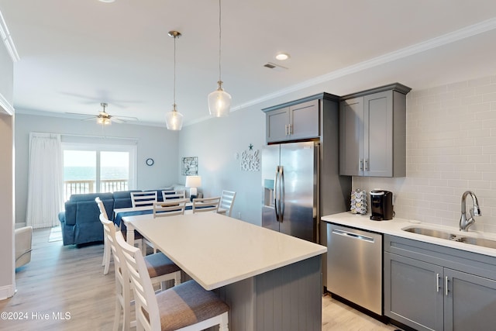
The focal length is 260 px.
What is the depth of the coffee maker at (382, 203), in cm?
273.6
